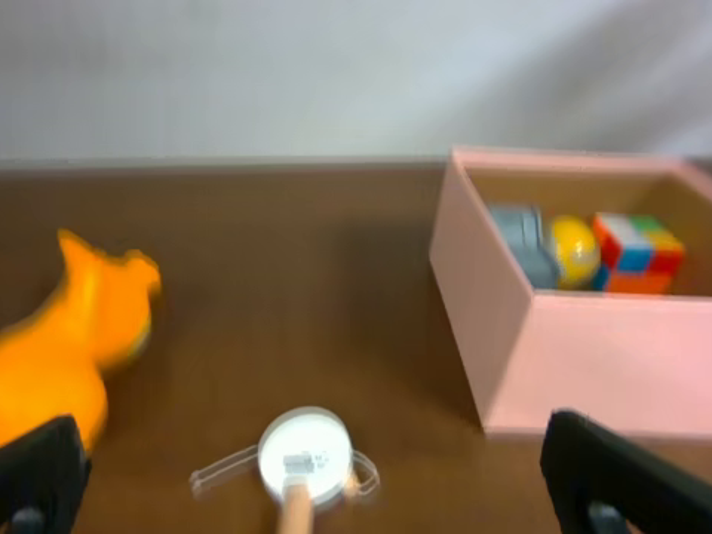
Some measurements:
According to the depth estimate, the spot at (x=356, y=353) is 0.338 m from the camera.
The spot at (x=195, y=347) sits 0.328 m from the camera.
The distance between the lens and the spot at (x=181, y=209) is 0.487 m.
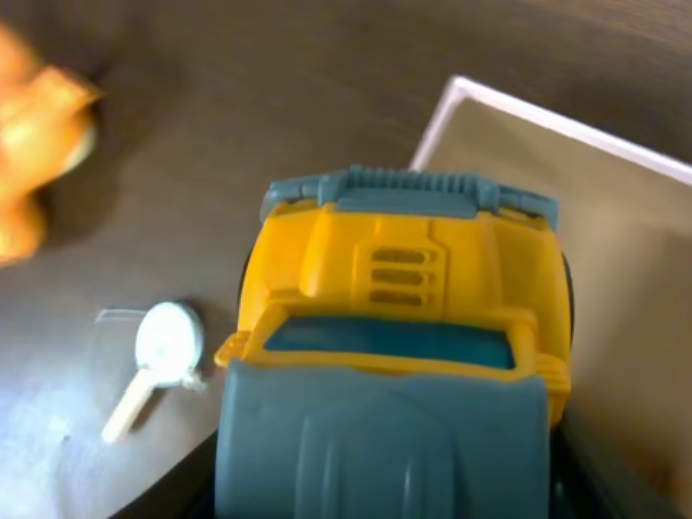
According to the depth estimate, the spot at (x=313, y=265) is 0.075 m from the camera.
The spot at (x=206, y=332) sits 0.320 m from the camera.
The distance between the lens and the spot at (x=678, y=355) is 0.248 m.
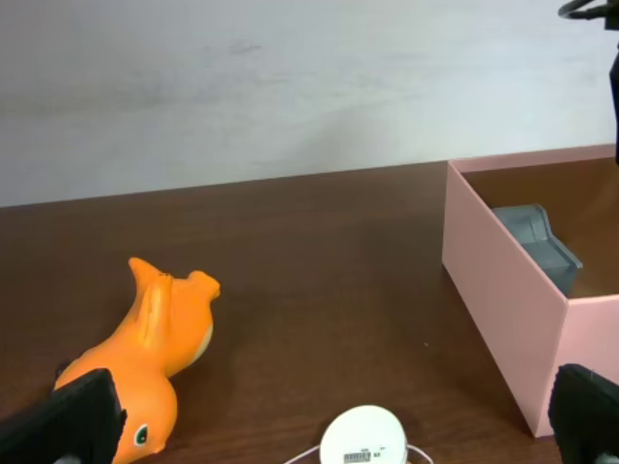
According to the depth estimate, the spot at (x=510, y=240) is 0.267 m from the camera.
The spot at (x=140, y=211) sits 0.579 m from the camera.
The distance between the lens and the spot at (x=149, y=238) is 0.513 m.
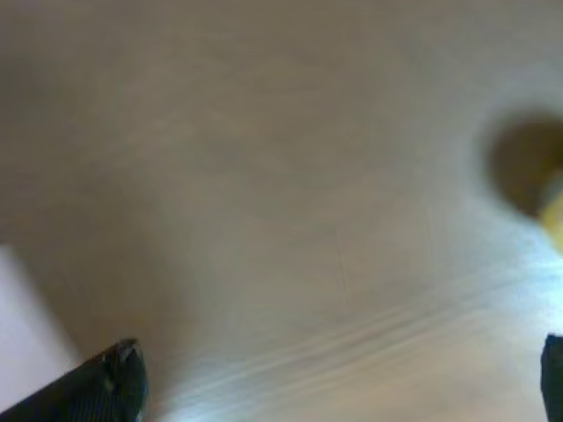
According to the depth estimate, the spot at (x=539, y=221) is 0.243 m from the camera.
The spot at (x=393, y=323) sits 0.275 m from the camera.
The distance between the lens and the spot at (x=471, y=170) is 0.238 m.
